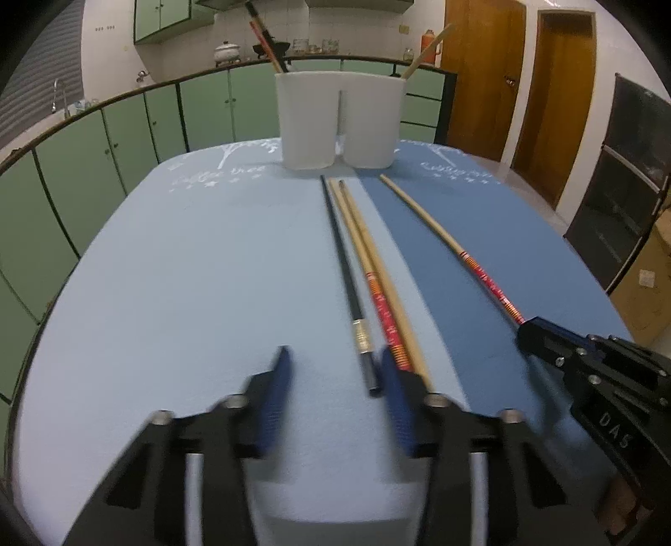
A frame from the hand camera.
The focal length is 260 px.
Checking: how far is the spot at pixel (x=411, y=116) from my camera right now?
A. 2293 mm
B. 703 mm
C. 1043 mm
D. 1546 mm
D
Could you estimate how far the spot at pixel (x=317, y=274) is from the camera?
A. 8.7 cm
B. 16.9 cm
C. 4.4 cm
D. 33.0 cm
B
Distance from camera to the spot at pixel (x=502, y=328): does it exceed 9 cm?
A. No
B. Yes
B
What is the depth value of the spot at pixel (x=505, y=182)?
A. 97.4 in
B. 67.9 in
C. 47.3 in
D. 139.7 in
B
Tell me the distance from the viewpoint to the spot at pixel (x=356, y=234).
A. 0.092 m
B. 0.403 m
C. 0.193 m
C
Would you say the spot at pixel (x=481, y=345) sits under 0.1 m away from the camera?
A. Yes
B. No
B
